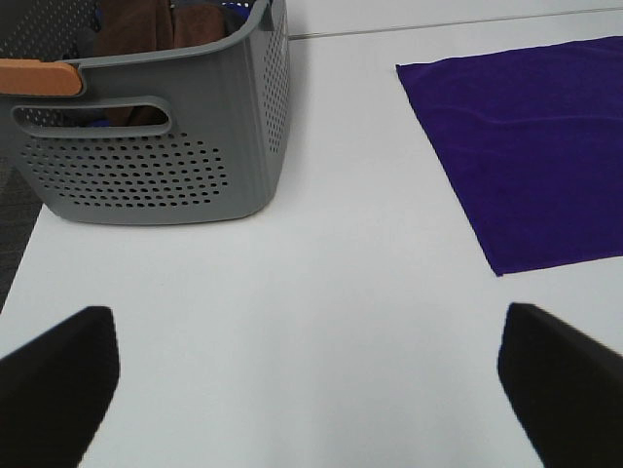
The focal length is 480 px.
<question>Straight-line distance, gripper fingertips to the basket near (165, 156)? Measure in centimeters. Leave out the unit.</question>
<answer>30.9</answer>
